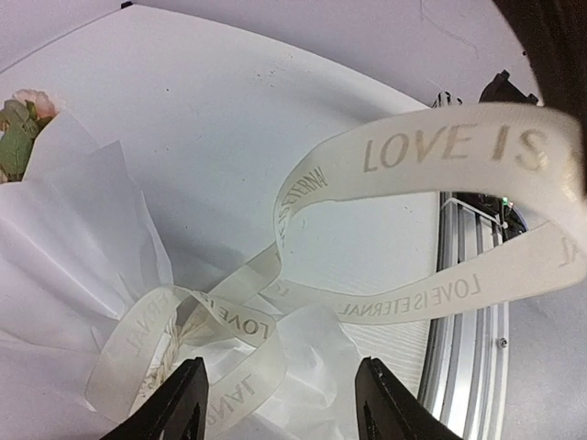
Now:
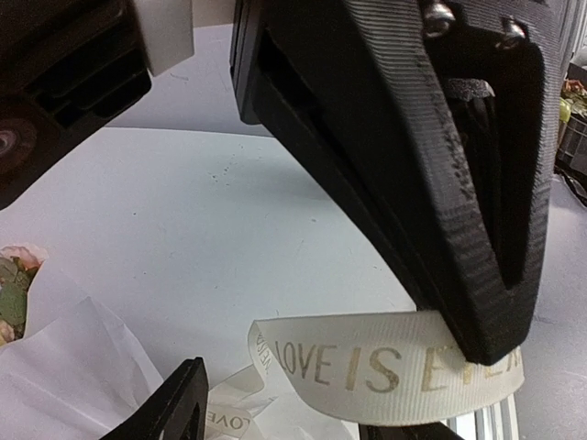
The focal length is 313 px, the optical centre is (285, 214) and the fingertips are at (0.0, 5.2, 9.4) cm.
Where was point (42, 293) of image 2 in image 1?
[52, 142]
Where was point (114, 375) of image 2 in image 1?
[122, 241]
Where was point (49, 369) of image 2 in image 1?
[43, 221]
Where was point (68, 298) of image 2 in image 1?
[80, 151]
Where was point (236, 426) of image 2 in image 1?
[249, 331]
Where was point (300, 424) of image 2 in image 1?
[311, 343]
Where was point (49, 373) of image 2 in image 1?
[43, 225]
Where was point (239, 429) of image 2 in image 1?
[253, 335]
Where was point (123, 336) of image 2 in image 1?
[138, 201]
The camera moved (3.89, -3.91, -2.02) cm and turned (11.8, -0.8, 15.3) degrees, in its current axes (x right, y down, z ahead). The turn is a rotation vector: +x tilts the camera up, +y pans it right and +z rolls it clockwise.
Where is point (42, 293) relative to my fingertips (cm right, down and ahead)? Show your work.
Match in image 1: (52, 142)
Lens distortion: too large to triangulate
Estimated depth ~ 22.7 cm
Right of the camera ~ -23.0 cm
Down from the camera ~ 7.5 cm
Offset = (right, down, depth) - fingertips = (-23.0, 7.5, 22.7) - (0.0, 5.2, 9.4) = (-23.0, 2.3, 13.3) cm
If I closed now, would that point be between the fingertips? no
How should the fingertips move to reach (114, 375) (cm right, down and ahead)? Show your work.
Match in image 1: (122, 241)
Lens distortion: too large to triangulate
Estimated depth ~ 18.2 cm
Right of the camera ~ -12.4 cm
Down from the camera ~ 11.6 cm
Offset = (right, down, depth) - fingertips = (-12.4, 11.6, 18.2) - (0.0, 5.2, 9.4) = (-12.4, 6.4, 8.8) cm
If I closed now, would that point be between the fingertips? no
